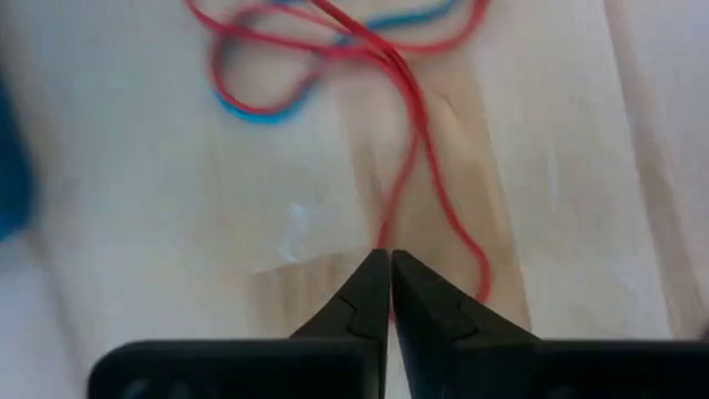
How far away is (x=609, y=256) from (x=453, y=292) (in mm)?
71

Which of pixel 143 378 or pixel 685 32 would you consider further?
pixel 685 32

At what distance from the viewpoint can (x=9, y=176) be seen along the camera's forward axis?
10.1 centimetres

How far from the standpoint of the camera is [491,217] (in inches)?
4.42

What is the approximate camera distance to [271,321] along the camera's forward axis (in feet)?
0.369

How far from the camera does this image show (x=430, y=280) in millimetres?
83

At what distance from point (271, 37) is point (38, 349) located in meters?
0.122

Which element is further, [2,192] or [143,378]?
[2,192]

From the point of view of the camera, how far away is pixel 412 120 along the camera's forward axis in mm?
110

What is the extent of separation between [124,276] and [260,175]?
0.053 metres

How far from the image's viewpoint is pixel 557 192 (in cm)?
11.2

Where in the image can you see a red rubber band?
[415, 144]

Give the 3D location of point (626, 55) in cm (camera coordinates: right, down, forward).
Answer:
(8.4, -4.6, 11.1)

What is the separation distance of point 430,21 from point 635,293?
10.8 centimetres

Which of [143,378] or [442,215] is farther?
[442,215]

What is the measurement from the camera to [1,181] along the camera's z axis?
0.324ft

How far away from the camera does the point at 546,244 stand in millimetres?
113

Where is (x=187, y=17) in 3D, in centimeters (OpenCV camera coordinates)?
(-5.1, -5.6, 10.8)
